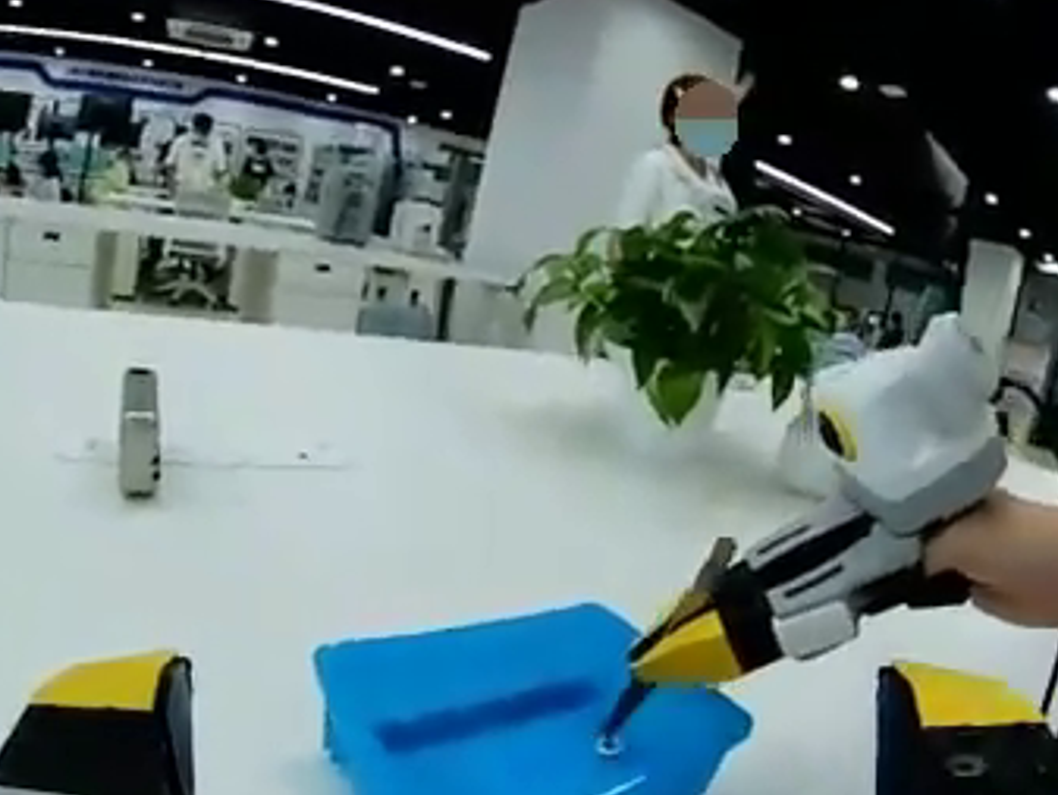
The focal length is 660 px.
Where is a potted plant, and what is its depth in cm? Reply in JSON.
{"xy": [704, 303], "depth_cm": 70.1}
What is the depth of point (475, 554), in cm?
47.8
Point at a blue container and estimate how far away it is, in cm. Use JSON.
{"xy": [459, 733], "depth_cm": 27.8}
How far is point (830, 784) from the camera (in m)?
0.275
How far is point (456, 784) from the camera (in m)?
0.245
